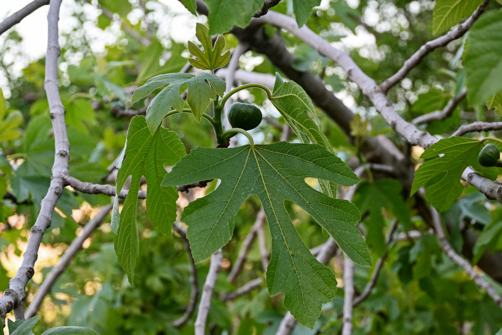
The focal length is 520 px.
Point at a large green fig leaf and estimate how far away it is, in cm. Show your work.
Location: (272, 193)
Opposite edges: (192, 151), (370, 265)
Size in the image = sqrt((370 - 192)^2 + (265 - 151)^2) = 211 px
Physical size ≈ 18.9 cm
Distance = focal length * physical size / size in the image = 520 * 18.9 / 211 = 46.6 cm
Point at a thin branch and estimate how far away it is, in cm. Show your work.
Location: (66, 260)
Opposite edges: (26, 316), (110, 204)
Size in the image = sqrt((110 - 26)^2 + (316 - 204)^2) = 140 px
Physical size ≈ 21.5 cm
Distance = focal length * physical size / size in the image = 520 * 21.5 / 140 = 79.9 cm
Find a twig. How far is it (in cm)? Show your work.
Location: (112, 189)
Opposite edges: (64, 185), (206, 186)
Size in the image = sqrt((206 - 64)^2 + (186 - 185)^2) = 142 px
Physical size ≈ 14.0 cm
Distance = focal length * physical size / size in the image = 520 * 14.0 / 142 = 51.3 cm
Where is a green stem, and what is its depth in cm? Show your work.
Location: (244, 88)
Opposite edges: (223, 96), (267, 87)
Size in the image = sqrt((267 - 223)^2 + (96 - 87)^2) = 45 px
Physical size ≈ 4.2 cm
Distance = focal length * physical size / size in the image = 520 * 4.2 / 45 = 48.5 cm
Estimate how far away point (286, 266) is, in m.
0.457
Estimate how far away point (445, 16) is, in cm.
54.8
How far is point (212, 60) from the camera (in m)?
0.461
